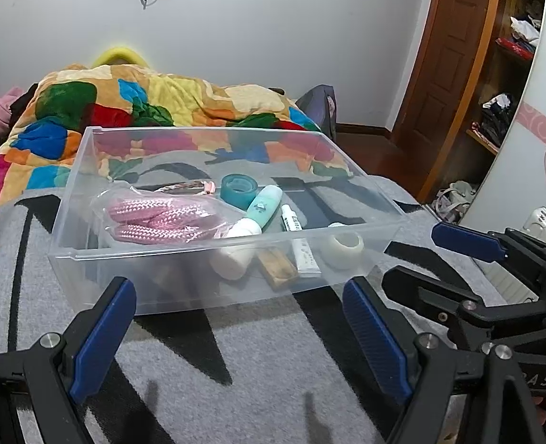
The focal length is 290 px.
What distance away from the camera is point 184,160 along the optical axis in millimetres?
283

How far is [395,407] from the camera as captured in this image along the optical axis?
0.17 metres

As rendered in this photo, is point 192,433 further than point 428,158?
No

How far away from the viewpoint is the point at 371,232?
21.1cm

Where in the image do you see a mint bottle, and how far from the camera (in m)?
(262,211), 0.281 m

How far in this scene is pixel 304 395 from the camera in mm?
169

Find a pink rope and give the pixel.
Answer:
(159, 218)

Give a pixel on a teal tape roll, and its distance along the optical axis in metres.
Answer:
(238, 189), 0.299 metres

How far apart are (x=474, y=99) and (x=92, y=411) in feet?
5.33

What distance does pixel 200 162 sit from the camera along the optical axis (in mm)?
291

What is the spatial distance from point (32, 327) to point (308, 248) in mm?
203

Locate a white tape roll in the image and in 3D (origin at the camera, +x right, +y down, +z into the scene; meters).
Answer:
[345,249], at (0.054, 0.021, 0.213)

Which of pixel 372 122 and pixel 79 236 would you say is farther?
pixel 372 122

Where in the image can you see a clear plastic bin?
(127, 271)

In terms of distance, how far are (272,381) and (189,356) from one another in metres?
0.06

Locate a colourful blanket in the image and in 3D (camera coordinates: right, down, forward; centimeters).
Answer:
[154, 104], at (-32.7, -33.0, 72.5)

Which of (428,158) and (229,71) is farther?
(428,158)

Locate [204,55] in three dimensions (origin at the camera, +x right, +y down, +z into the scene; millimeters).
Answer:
(-382, -967, 1477)

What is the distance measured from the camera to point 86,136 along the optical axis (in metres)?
0.21

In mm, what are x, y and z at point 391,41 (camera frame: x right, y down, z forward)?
(975, -1379, 1851)

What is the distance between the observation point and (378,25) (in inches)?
67.40

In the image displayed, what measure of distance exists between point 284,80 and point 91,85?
1.48 meters

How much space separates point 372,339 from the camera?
88 millimetres
